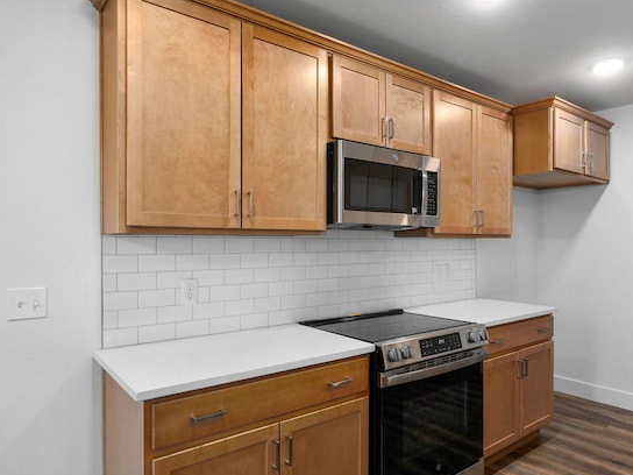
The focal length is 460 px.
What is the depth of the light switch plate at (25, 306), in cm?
177.3
